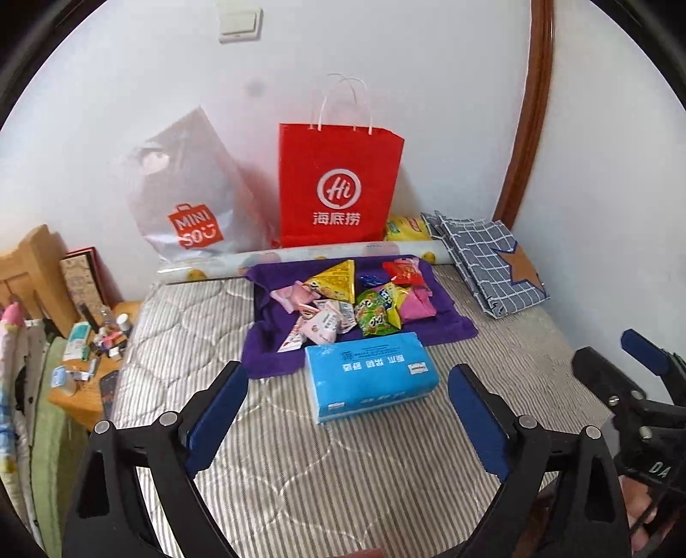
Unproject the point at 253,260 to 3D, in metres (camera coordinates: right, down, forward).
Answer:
(-0.176, -0.059, 0.468)

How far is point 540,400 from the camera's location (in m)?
0.339

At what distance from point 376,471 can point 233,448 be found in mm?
173

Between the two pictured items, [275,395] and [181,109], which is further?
[181,109]

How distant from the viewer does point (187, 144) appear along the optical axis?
0.291m

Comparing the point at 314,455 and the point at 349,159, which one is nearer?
the point at 314,455

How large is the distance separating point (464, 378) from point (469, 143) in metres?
0.727

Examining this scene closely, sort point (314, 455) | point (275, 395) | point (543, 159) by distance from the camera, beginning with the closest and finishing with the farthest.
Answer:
point (314, 455)
point (275, 395)
point (543, 159)

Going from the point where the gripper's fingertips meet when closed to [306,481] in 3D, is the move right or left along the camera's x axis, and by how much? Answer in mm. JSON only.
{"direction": "left", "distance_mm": 47}

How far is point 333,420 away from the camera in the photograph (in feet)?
1.000

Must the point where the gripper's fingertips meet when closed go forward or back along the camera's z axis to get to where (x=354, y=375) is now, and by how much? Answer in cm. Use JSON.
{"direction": "forward", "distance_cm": 16.5}

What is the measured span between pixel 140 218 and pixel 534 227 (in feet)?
3.292

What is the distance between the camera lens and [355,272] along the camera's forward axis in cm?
52.4

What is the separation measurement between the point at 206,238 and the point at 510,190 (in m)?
0.847

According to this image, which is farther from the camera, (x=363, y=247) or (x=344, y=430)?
(x=363, y=247)

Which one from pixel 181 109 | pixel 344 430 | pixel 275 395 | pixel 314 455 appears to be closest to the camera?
pixel 314 455

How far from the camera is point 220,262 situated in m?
0.452

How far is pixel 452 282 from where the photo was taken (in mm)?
567

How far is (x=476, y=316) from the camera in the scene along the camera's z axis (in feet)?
1.597

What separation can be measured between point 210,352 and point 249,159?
0.412m

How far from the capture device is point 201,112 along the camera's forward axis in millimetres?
299

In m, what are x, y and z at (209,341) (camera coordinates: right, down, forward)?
(-0.219, 0.077, 0.371)

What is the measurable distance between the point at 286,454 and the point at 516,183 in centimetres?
89.9

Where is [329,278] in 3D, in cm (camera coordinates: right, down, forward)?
(-2.9, -2.2, 42.3)

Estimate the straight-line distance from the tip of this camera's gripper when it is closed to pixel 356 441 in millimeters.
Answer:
215

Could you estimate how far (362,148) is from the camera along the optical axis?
43.2 centimetres

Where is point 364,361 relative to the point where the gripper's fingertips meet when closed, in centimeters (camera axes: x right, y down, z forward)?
(2.0, 4.8, 18.1)
